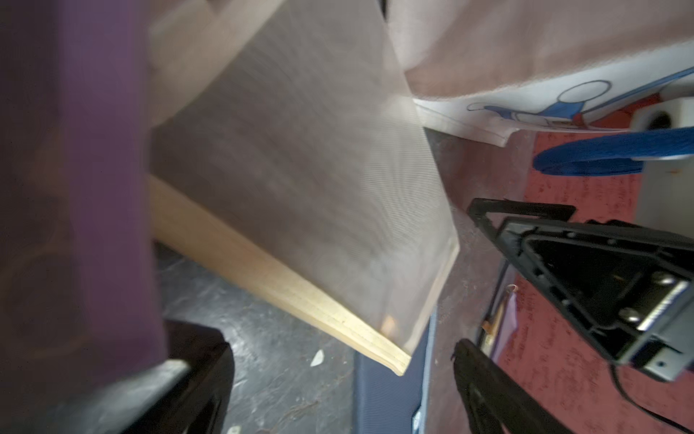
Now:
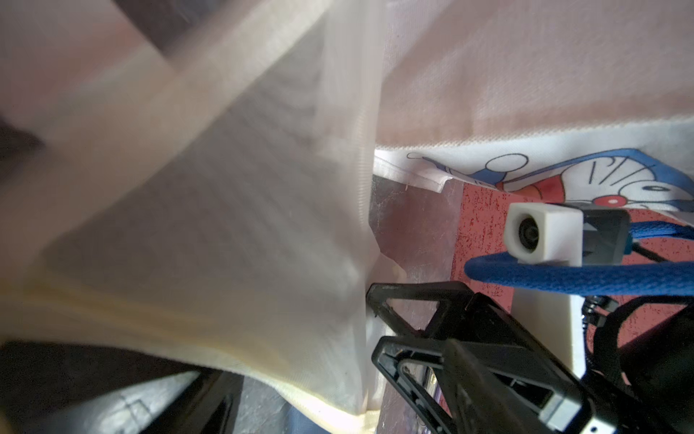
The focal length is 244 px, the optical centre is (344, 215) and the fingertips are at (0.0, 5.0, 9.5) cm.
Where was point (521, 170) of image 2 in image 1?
[604, 96]
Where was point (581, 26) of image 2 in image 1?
out of view
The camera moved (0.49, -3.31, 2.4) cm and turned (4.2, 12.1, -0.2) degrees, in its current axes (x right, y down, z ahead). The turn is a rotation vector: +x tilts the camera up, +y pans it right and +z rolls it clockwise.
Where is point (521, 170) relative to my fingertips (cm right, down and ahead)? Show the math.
Same point in image 1: (604, 96)
Lens distortion: small, but non-square pixels can throw off triangulation
Depth by eye ≈ 15.3 cm
Right of the camera ≈ 11.2 cm
Down from the camera ≈ -2.6 cm
Offset = (right, down, depth) − fingertips = (11.2, -2.6, 15.3) − (0.0, 5.0, 9.5) = (11.2, -7.6, 5.8) cm
Between the fingers? no
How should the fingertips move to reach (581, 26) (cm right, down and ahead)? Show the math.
Same point in image 1: out of view, so can't triangulate
Depth by eye ≈ 9.1 cm
Right of the camera ≈ 8.9 cm
Down from the camera ≈ -6.6 cm
Offset = (right, down, depth) − fingertips = (8.9, -6.6, 9.1) − (0.0, 5.0, 9.5) = (8.9, -11.6, -0.4) cm
Between the fingers? no
